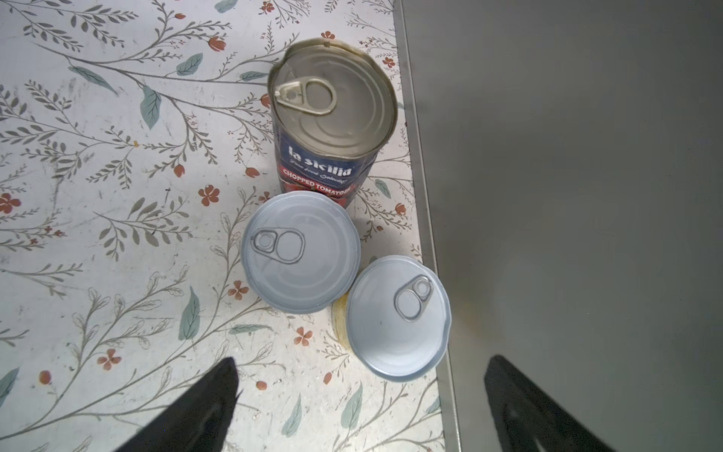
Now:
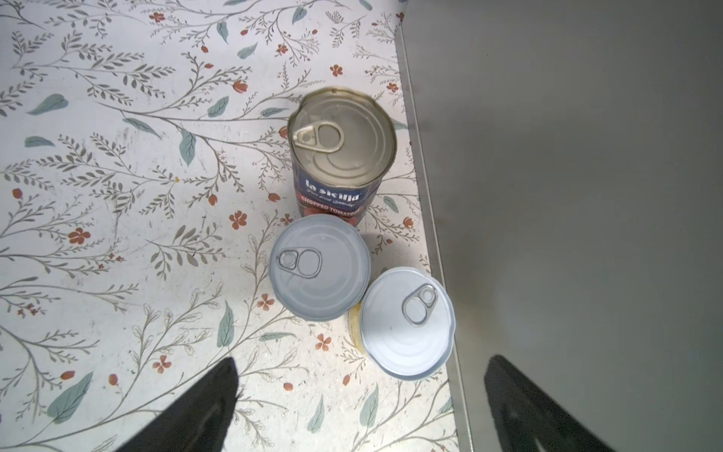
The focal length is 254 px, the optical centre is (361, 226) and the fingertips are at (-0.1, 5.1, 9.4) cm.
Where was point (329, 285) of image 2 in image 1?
[312, 273]
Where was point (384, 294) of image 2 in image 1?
[374, 285]
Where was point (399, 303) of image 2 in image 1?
[391, 295]
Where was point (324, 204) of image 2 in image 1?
[310, 179]
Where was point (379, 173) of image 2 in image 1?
[376, 143]
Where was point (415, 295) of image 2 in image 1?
[409, 287]
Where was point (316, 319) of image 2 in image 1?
[295, 310]
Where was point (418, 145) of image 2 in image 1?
[415, 127]
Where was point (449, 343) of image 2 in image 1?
[443, 340]
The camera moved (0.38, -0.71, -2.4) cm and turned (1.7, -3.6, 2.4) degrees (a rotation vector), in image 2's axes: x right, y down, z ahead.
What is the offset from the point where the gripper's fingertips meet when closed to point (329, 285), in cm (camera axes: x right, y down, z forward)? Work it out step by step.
Same point in image 1: (312, 273)
Lens distortion: small
With the camera's turn undone = (312, 273) rotated by (-1.7, 3.6, -2.4) degrees = (330, 282)
Disparity in y = 282 − 285 = -3 px, too small to triangulate
Depth by eye ≈ 18.6 cm
Right of the camera ≈ -2.4 cm
Down from the camera ≈ 4.1 cm
Offset = (right, down, depth) − fingertips = (-2.4, 4.1, 18.6) − (-0.1, 5.1, 9.4) = (-2.3, -1.0, 9.2) cm
Between the fingers? no
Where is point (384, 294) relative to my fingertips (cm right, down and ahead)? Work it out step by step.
Same point in image 1: (374, 285)
Lens distortion: small
With the camera's turn undone = (374, 285) rotated by (-1.7, 3.6, -2.4) degrees = (393, 292)
Disparity in x = 393 − 384 = 9 px, too small to triangulate
Depth by eye ≈ 19.3 cm
Right of the camera ≈ 1.7 cm
Down from the camera ≈ 4.9 cm
Offset = (right, down, depth) − fingertips = (1.7, 4.9, 19.3) − (-0.1, 5.1, 9.4) = (1.8, -0.2, 9.9) cm
Between the fingers? no
